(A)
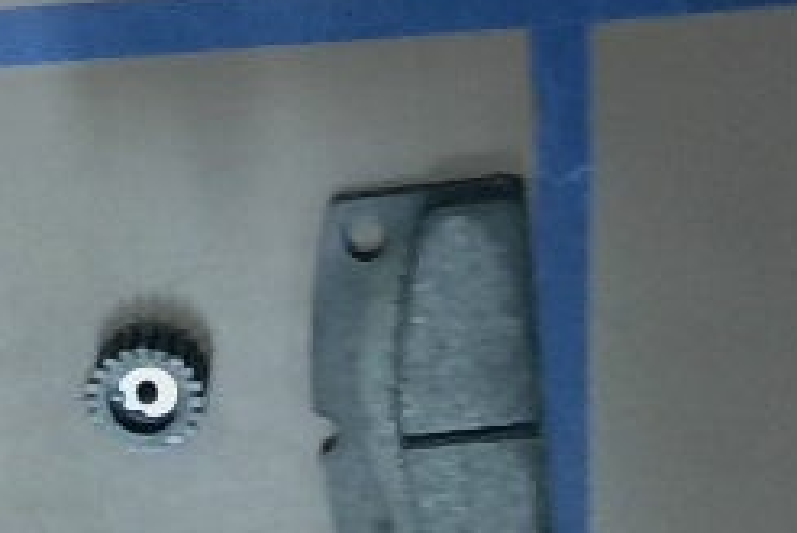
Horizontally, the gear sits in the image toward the left.
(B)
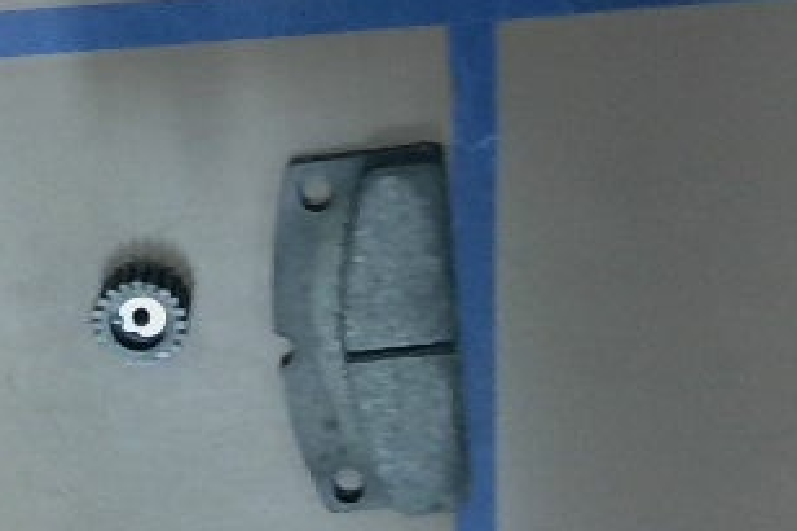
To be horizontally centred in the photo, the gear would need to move right.
